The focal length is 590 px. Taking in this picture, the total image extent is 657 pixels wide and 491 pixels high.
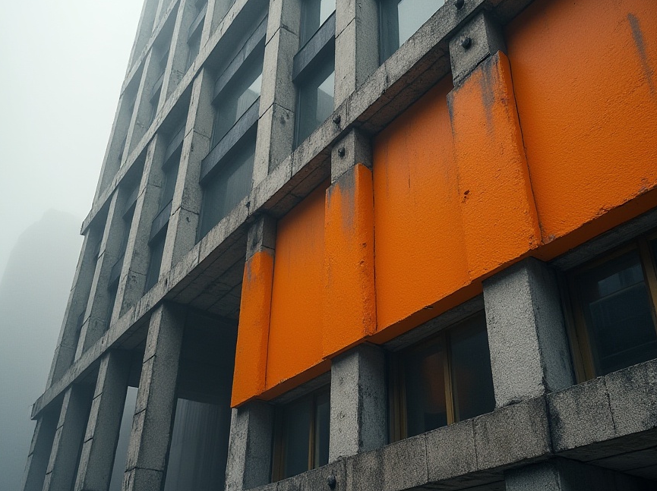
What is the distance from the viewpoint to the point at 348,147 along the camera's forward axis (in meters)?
9.43

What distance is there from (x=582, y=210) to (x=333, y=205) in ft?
13.9

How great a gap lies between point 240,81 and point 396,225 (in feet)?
34.5

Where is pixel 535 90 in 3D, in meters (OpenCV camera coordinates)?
(2.43, -1.81, 6.74)

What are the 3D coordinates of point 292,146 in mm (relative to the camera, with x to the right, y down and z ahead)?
(-792, -2213, 12935)

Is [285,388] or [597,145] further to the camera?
[285,388]

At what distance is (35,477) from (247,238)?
15740mm

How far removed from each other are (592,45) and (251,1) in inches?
490

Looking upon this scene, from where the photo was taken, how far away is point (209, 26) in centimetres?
1905

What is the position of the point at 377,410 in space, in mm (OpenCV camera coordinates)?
(654, 2174, 7831)

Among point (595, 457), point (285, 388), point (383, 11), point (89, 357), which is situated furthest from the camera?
point (89, 357)

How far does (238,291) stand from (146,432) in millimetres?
3688

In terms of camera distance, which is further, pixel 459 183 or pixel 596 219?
pixel 459 183

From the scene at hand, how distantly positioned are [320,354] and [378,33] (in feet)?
20.9

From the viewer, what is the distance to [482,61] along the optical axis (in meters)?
7.17

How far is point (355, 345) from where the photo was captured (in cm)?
798

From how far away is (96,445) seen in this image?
15889 millimetres

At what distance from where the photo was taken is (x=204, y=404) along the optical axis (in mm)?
24971

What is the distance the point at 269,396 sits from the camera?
10.1 meters

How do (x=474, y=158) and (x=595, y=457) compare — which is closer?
(x=595, y=457)

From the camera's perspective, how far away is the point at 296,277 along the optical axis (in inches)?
404

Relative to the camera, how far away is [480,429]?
560cm

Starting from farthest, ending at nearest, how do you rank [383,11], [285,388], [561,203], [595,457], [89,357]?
[89,357] → [383,11] → [285,388] → [561,203] → [595,457]
